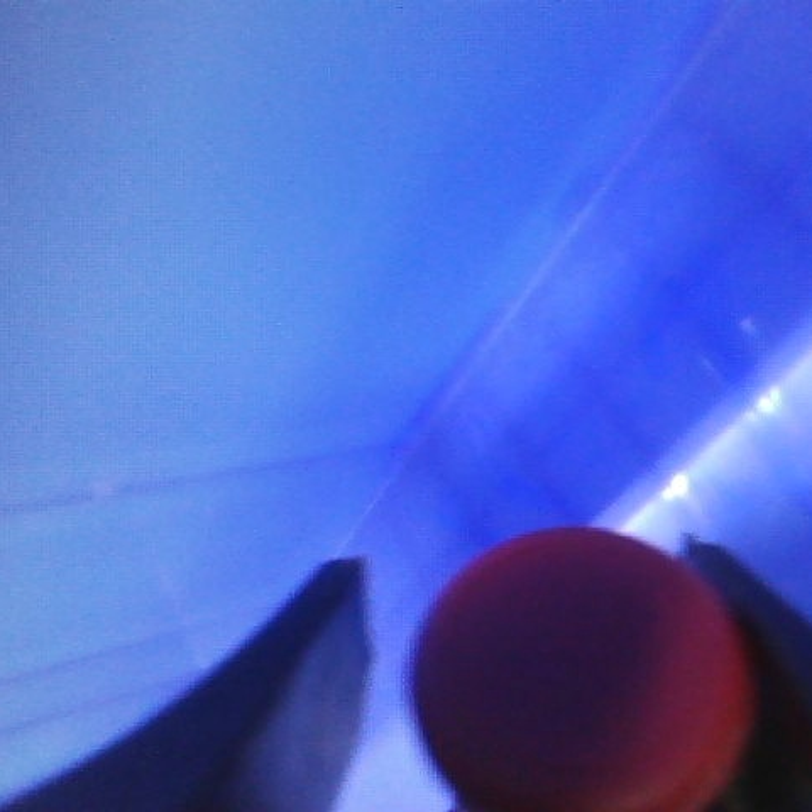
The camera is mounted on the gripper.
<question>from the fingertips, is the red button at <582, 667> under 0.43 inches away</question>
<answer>no</answer>
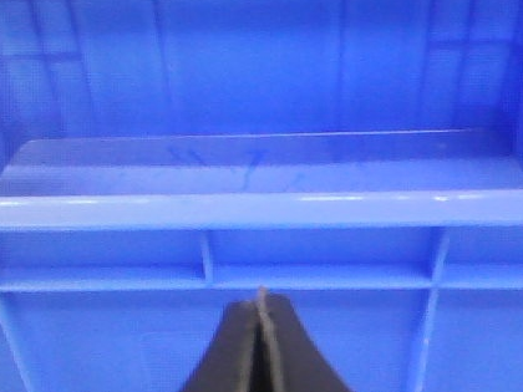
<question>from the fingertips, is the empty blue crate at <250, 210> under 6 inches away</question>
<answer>yes</answer>
